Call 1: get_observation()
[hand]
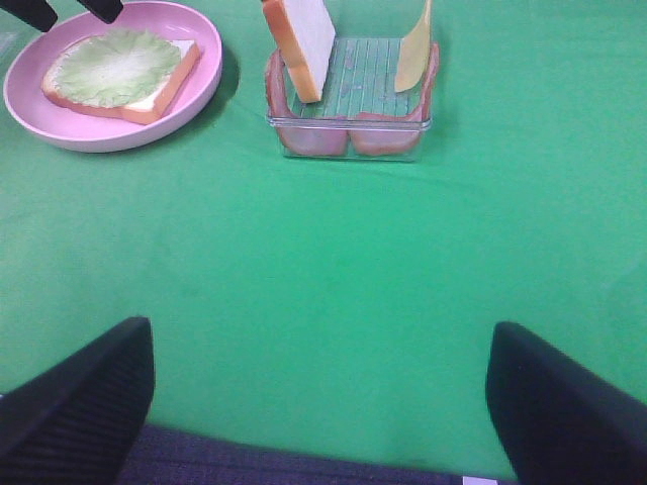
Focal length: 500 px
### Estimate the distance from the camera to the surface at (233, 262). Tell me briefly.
Approximately 385 mm.

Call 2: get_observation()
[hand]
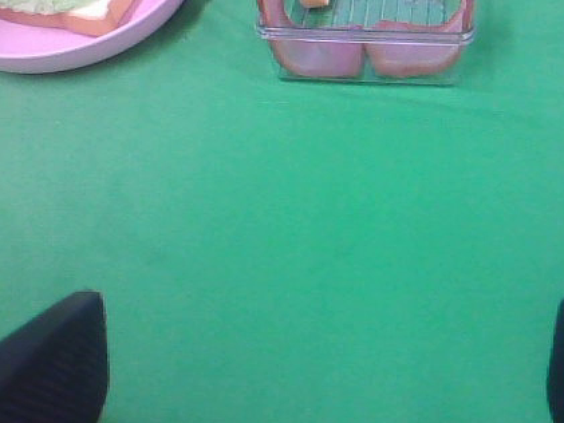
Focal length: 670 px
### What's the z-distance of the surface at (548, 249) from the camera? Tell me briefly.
Roughly 350 mm.

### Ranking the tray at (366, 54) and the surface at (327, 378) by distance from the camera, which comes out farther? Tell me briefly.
Looks like the tray at (366, 54).

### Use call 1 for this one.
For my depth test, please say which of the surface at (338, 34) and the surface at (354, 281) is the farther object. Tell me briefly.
The surface at (338, 34).

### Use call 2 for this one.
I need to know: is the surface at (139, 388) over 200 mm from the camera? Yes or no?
yes

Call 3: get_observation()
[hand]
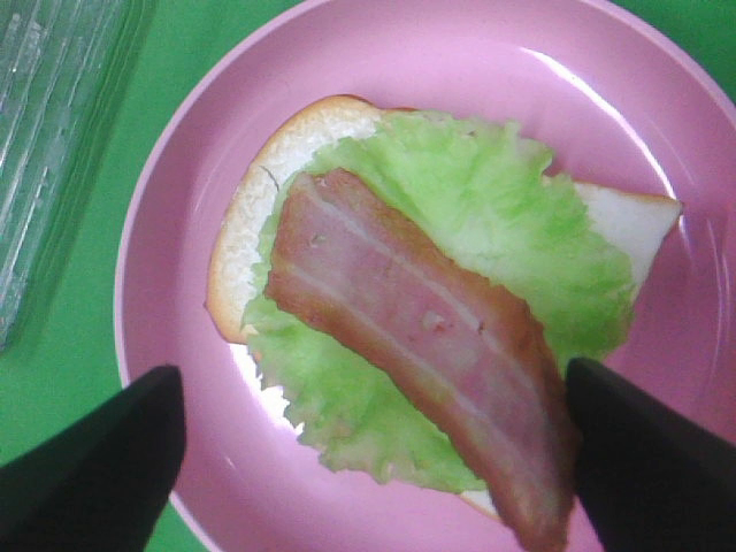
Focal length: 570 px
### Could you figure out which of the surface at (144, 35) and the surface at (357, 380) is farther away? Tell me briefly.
The surface at (144, 35), by depth.

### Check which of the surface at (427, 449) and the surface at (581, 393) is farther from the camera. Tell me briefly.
The surface at (427, 449), I'd say.

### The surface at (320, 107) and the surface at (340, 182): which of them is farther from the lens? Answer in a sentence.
The more distant is the surface at (320, 107).

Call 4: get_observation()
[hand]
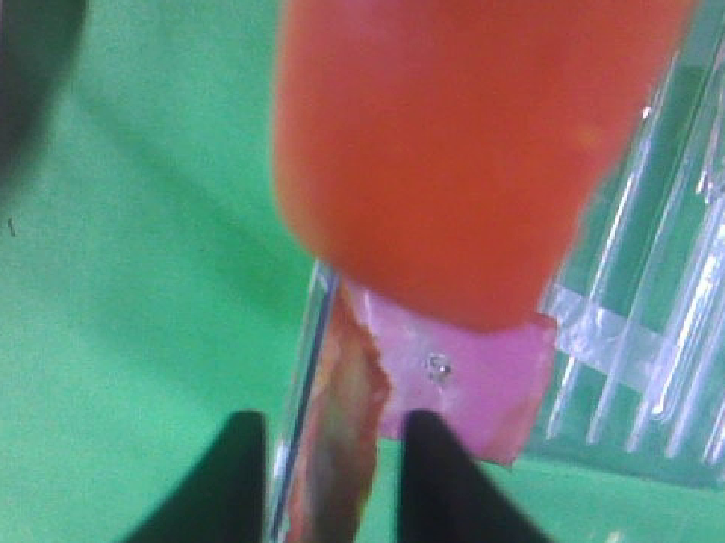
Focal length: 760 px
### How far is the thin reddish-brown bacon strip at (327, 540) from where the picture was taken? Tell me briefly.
Somewhere near 108 mm.

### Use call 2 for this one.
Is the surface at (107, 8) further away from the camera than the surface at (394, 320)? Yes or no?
yes

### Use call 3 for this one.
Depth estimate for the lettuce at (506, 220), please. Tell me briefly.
Approximately 180 mm.

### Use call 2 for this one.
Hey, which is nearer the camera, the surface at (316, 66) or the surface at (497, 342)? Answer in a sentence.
I'd say the surface at (497, 342).

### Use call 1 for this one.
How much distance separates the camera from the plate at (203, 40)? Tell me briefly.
Roughly 520 mm from the viewpoint.

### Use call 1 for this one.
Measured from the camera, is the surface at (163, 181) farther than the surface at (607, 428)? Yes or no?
yes

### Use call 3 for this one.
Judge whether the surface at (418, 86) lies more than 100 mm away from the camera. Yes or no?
yes

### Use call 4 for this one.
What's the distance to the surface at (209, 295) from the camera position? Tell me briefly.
180 mm from the camera.

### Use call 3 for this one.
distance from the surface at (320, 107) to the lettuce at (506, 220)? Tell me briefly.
About 75 mm.

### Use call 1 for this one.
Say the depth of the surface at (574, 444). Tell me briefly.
Depth: 87 mm.

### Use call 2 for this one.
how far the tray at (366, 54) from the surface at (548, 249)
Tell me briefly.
Estimated: 161 mm.

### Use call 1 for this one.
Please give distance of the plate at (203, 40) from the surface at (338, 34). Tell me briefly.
~139 mm

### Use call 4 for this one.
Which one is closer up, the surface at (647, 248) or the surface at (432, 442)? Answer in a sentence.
It's the surface at (432, 442).

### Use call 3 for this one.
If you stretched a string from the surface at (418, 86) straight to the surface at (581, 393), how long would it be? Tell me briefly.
About 134 mm.

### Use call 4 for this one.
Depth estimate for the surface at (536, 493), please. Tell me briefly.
About 206 mm from the camera.

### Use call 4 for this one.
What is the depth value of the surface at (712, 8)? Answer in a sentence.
That's 174 mm.

